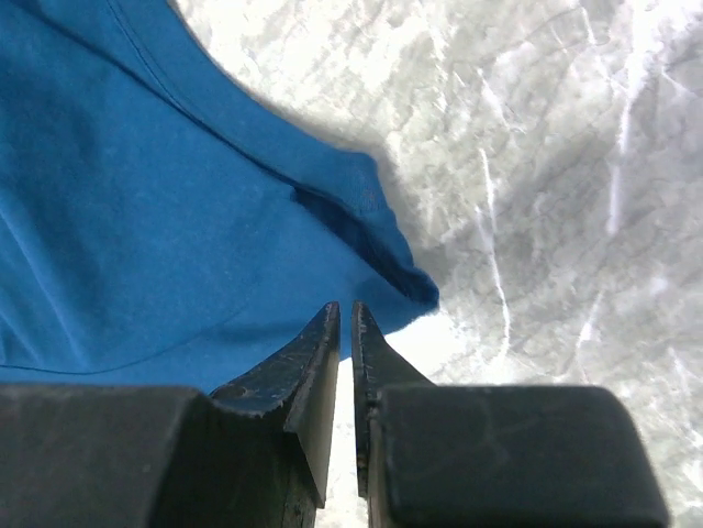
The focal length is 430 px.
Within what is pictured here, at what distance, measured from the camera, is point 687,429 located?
0.172 metres

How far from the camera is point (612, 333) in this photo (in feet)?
0.556

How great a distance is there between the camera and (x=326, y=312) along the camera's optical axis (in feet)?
0.465

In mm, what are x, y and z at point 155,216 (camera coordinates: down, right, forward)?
(-21, -94, 197)

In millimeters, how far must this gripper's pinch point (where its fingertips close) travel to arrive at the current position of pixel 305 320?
49

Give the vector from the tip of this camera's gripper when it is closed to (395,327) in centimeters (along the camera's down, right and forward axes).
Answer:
(1.0, 2.1, 3.8)

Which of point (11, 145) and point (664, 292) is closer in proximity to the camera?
point (664, 292)

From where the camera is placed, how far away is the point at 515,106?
6.22 inches

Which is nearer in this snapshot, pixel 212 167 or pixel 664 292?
pixel 664 292

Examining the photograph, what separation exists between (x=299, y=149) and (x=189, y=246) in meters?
0.069

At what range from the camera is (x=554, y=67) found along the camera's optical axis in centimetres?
15.2

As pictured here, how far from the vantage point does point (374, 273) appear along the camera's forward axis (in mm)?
181

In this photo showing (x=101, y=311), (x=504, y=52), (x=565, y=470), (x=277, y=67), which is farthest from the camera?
(x=101, y=311)

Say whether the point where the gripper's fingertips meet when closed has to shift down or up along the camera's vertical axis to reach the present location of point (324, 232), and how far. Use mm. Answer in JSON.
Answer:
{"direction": "up", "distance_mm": 31}

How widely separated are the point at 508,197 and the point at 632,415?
14.3 centimetres

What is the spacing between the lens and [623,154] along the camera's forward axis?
0.503 feet

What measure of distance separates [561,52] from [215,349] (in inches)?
7.48

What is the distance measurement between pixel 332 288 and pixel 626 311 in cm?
11.7

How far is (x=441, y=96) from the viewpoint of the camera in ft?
0.535

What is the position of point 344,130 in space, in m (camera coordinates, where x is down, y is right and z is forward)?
(-0.053, -0.007, 0.175)

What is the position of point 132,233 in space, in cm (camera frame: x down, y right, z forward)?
(-1.3, -10.7, 20.1)

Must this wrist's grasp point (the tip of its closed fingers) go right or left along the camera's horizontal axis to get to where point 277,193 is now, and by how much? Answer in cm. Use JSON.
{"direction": "left", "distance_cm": 3.0}

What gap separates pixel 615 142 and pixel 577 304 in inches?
2.44

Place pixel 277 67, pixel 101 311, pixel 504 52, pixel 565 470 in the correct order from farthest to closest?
pixel 101 311 → pixel 277 67 → pixel 504 52 → pixel 565 470

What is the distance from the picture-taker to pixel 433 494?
30mm

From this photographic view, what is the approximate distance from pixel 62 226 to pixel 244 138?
0.320 feet

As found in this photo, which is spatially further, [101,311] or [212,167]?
[101,311]
